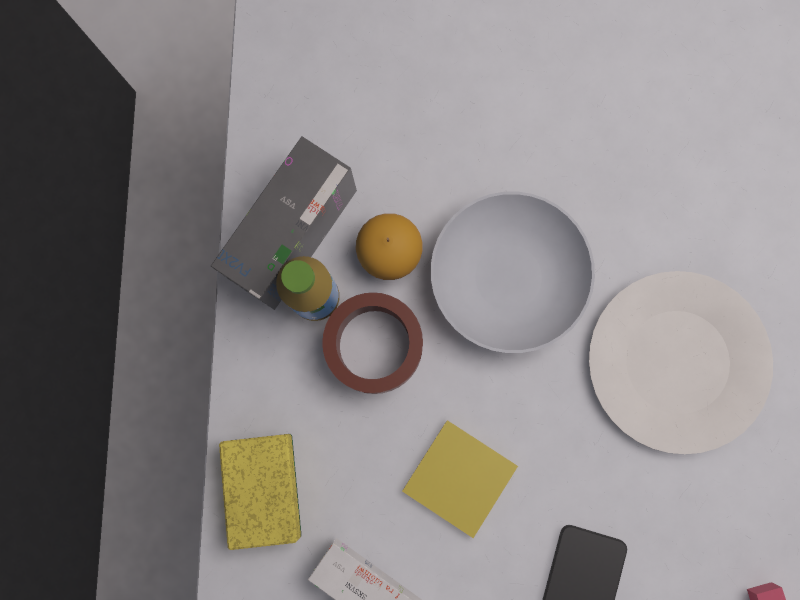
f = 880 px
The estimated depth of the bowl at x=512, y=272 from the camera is 96.1 cm.
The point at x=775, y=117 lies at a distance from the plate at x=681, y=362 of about 29.7 cm.
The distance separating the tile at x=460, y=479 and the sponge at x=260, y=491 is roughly 20.9 cm.
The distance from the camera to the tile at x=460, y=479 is 92.9 cm.
